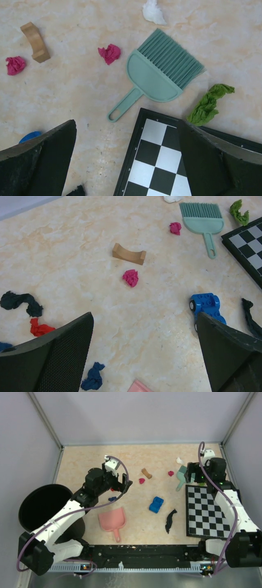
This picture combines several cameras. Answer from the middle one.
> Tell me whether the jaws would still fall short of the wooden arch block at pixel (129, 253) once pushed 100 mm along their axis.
Yes.
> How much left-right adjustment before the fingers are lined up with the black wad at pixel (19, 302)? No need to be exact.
Left 255 mm.
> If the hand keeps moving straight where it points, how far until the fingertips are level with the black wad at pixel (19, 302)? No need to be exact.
Roughly 135 mm.
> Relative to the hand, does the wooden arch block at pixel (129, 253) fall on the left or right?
Left.
